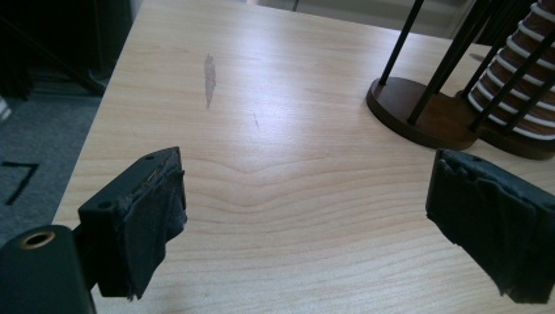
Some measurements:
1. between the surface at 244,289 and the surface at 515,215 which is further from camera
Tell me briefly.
Farther: the surface at 244,289
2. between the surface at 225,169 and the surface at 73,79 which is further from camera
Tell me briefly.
Farther: the surface at 73,79
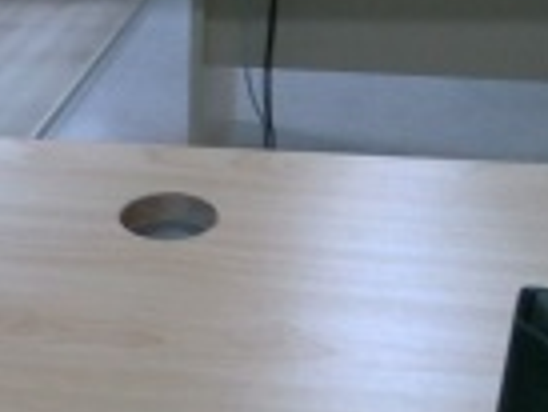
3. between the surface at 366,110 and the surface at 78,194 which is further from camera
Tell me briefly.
Farther: the surface at 366,110
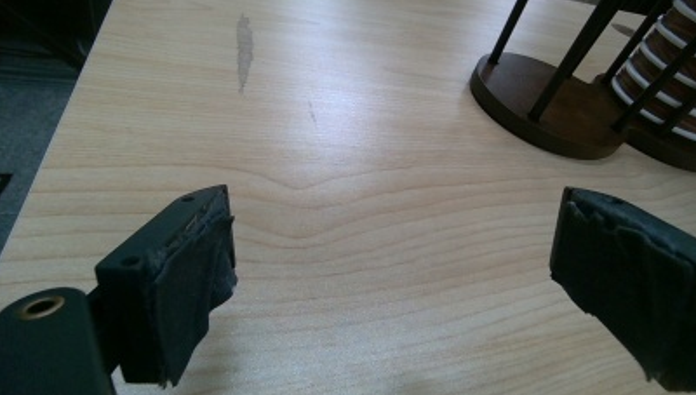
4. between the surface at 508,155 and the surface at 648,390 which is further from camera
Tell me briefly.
Farther: the surface at 508,155
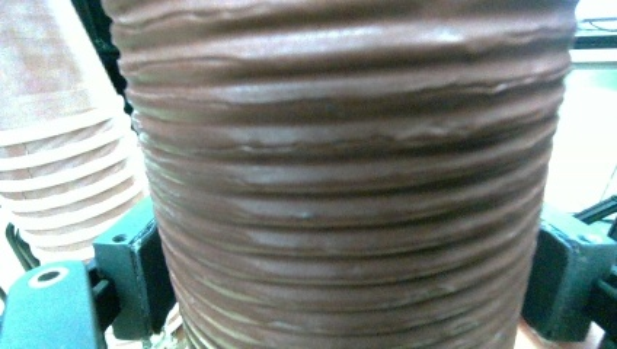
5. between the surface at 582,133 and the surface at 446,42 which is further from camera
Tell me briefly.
Farther: the surface at 582,133
